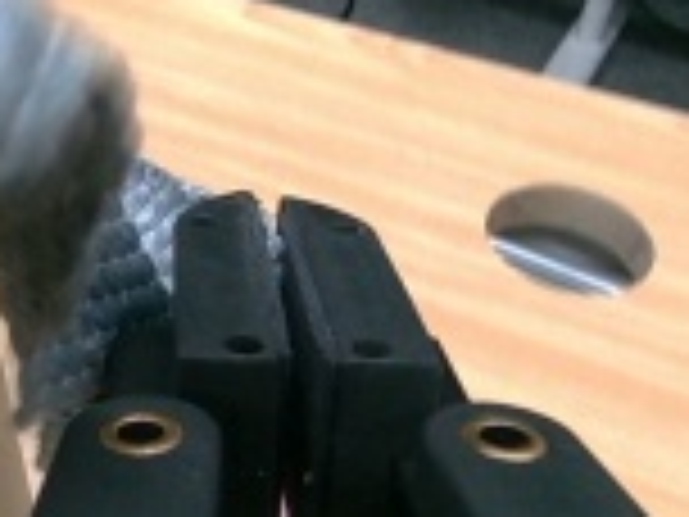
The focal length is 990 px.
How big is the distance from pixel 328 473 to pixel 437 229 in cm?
23.4

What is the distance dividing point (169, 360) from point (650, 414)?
20.3 centimetres

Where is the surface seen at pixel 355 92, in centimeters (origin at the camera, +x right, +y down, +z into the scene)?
(0.3, -6.0, 36.1)

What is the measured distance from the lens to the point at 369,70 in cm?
37.2

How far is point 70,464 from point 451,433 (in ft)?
0.09

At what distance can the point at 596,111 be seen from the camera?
36.5 centimetres

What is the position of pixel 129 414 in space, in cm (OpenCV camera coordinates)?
(-1.6, 1.2, 7.3)

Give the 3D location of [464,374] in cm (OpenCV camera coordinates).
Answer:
(3.0, 3.1, 26.9)

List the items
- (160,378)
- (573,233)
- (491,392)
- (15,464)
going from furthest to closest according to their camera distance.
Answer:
(573,233) > (491,392) > (15,464) > (160,378)

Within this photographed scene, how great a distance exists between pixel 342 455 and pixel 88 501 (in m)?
0.02

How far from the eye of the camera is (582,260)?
30.8 centimetres

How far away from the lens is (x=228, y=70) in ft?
1.19

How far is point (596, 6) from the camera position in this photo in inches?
59.50

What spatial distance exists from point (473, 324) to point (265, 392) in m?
0.21

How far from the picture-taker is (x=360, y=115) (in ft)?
1.15

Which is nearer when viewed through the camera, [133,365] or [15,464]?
[133,365]

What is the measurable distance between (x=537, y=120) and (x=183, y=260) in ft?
0.92

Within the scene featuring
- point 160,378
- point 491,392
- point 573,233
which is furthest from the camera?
point 573,233

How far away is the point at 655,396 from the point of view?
272mm

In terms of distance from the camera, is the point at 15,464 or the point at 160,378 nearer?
the point at 160,378

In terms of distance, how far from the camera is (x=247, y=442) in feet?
0.26

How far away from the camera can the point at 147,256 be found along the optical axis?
10.3 cm
